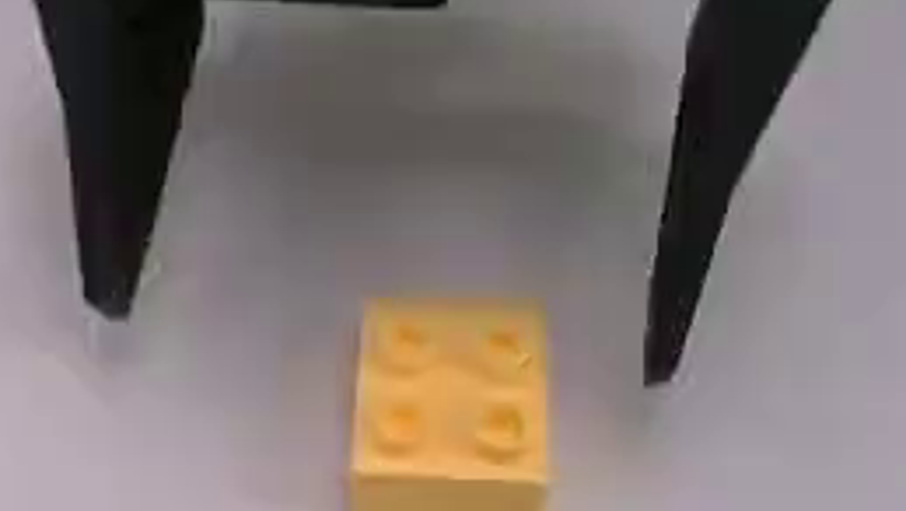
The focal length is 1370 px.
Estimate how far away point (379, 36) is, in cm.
31.3
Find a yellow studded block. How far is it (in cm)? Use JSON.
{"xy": [453, 372], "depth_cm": 23.1}
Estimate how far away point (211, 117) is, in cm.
30.1
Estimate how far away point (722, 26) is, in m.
0.202
